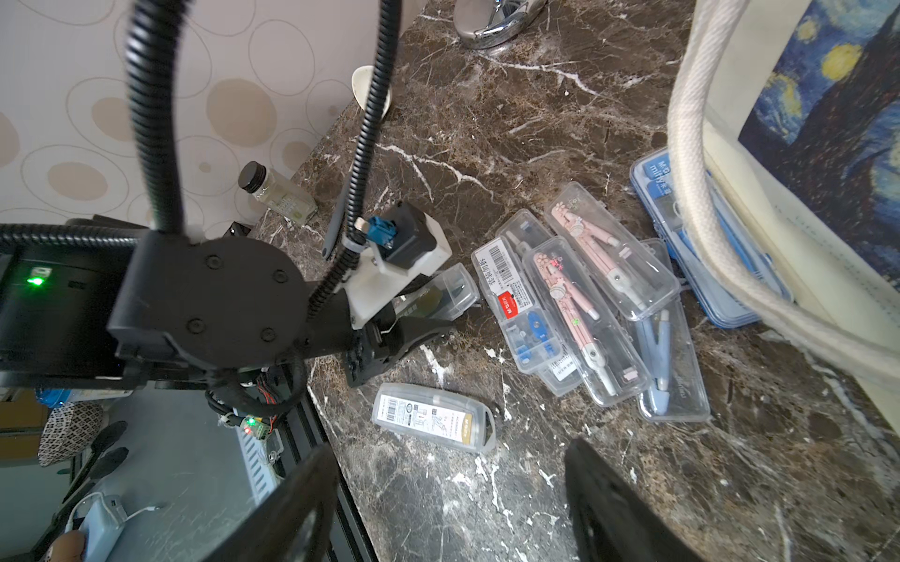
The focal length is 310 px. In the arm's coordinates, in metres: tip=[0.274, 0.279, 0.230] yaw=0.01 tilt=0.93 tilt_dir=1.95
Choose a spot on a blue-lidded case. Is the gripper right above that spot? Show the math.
Blue-lidded case: at (651, 170)
Going straight down, the gripper lands at: (556, 429)
Gap right in the picture ≈ 0.111 m
Gap up in the picture ≈ 0.208 m
Picture right, in the arm's axes = (cos(yaw), sin(yaw)) = (cos(0.01), sin(0.01)) = (1.000, 0.010)
Picture up, in the arm's axes = (-sin(yaw), cos(yaw)) = (-0.010, 1.000)
Move = gap right × picture right + gap up × picture up = 0.111 × (1.000, 0.010) + 0.208 × (-0.010, 1.000) = (0.109, 0.209) m
New position = tip + move = (0.274, 0.279) + (0.109, 0.209) = (0.383, 0.488) m
Distance to move = √(0.109² + 0.209²) = 0.236 m
Lined up (within 0.02 m)? 0.236 ≥ 0.02, so no
